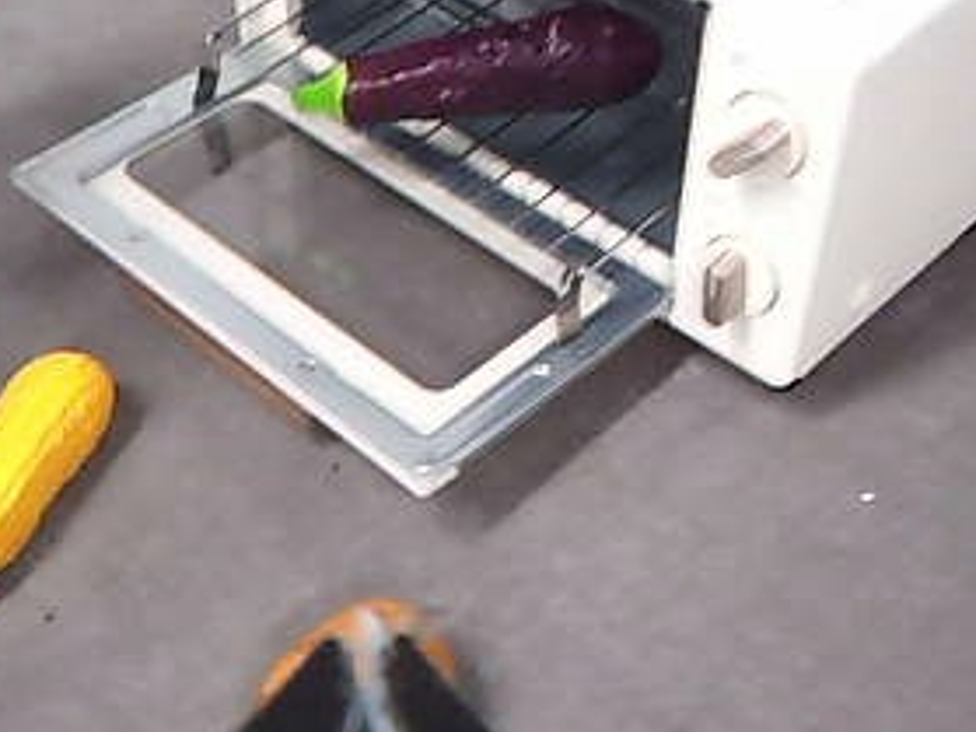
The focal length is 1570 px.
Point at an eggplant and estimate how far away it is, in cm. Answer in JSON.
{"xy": [571, 57], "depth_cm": 68.9}
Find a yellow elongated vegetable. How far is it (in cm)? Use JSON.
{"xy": [50, 411], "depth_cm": 68.0}
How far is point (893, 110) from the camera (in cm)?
59.8
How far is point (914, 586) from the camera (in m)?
0.646
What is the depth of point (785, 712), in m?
0.611
